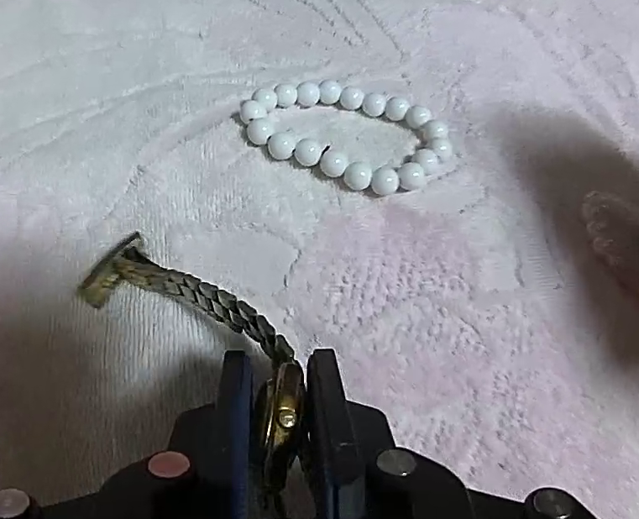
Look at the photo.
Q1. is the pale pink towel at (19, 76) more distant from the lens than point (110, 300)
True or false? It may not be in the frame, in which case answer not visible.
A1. True.

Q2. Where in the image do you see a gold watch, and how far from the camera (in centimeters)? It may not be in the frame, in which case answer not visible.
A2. (283, 412), 11 centimetres

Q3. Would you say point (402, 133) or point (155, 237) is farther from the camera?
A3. Point (402, 133).

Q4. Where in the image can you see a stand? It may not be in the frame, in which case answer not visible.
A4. not visible

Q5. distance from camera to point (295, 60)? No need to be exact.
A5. 22 centimetres.

